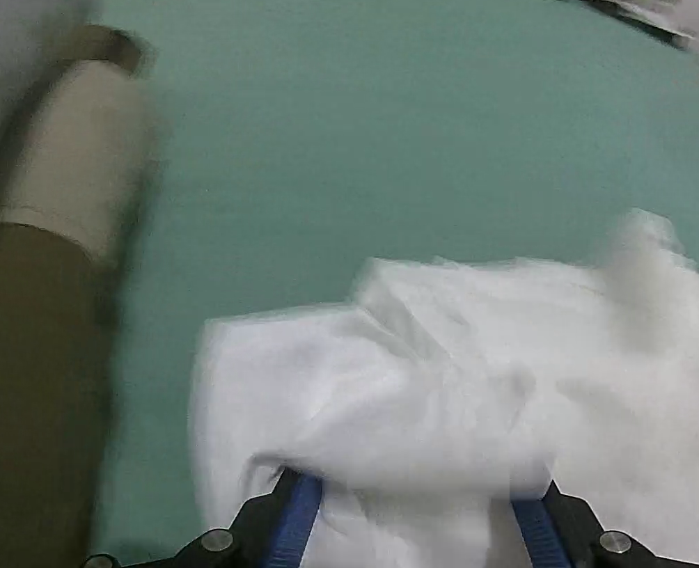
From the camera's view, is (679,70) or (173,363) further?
(679,70)

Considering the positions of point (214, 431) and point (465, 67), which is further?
point (465, 67)

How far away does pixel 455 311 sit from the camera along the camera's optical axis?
15.1 centimetres

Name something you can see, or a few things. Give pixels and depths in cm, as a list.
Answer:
- white garment [560,392]: 12.9 cm
- green bed [421,135]: 26.8 cm

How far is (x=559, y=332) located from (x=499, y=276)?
0.108ft

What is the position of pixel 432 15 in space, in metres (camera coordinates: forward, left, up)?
(0.481, -0.090, 0.357)

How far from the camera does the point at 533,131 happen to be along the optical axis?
29.9 cm

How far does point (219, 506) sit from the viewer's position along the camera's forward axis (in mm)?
115

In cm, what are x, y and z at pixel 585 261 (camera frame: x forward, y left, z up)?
(21.3, -12.8, 1.6)

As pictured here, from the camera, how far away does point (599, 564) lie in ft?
0.187

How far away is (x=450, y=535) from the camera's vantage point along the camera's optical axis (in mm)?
108

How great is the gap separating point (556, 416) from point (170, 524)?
0.440ft

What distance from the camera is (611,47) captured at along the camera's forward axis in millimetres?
612

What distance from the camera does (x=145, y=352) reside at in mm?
156

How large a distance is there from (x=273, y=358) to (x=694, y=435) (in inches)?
6.31

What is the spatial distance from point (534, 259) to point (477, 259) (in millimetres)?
33

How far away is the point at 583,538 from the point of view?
0.214 ft

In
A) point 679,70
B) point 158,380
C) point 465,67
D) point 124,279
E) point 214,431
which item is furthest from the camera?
point 679,70
